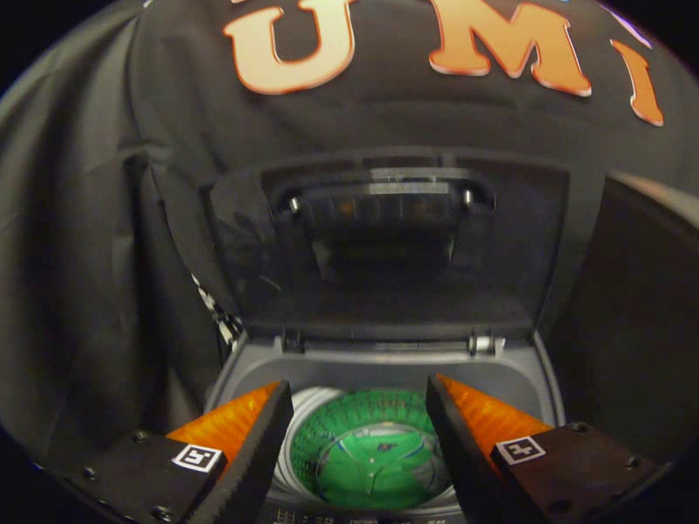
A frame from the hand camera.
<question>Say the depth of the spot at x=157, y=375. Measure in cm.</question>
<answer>68.6 cm</answer>
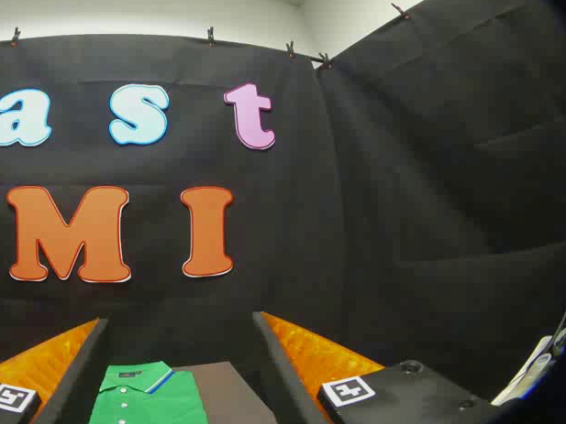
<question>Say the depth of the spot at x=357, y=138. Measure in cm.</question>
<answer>121.9 cm</answer>
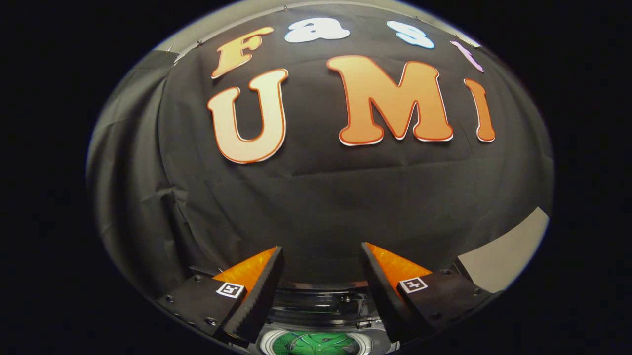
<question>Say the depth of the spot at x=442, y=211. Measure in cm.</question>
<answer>43.3 cm</answer>
